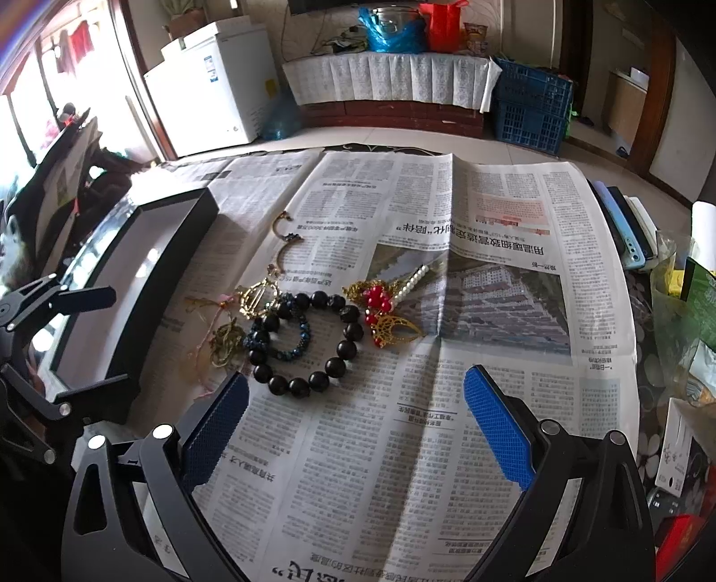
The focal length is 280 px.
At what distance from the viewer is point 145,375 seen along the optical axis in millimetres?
202

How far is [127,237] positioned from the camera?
31.1cm

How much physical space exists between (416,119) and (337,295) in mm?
1518

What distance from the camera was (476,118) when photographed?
1163 mm

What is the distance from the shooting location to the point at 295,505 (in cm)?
13.7

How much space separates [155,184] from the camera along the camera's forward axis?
1.503 feet

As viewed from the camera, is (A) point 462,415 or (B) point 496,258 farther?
(B) point 496,258

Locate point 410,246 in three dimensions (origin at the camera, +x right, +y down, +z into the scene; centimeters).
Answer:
(4.9, -4.6, 25.2)

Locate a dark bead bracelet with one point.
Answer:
(309,343)

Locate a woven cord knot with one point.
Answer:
(226, 340)

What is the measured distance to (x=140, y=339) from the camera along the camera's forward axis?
0.207 metres

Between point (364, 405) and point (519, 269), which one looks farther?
point (519, 269)

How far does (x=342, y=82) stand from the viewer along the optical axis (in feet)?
4.013

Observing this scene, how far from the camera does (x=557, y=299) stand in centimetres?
20.0

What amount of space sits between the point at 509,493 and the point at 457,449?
0.050 metres

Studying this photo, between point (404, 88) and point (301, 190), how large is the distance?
1.331m

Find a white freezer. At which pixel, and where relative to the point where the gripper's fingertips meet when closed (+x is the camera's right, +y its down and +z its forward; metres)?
(215, 81), offset (-0.855, -1.324, 0.975)

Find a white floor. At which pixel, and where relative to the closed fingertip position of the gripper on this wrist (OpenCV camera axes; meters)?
[130,278], offset (-0.311, -0.061, 0.151)

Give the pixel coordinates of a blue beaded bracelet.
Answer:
(287, 340)

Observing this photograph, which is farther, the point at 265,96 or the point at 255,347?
the point at 265,96

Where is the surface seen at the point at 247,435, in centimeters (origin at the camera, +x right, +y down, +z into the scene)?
(-7.9, 9.9, 16.8)

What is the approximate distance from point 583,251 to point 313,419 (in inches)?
11.54

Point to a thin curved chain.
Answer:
(284, 244)
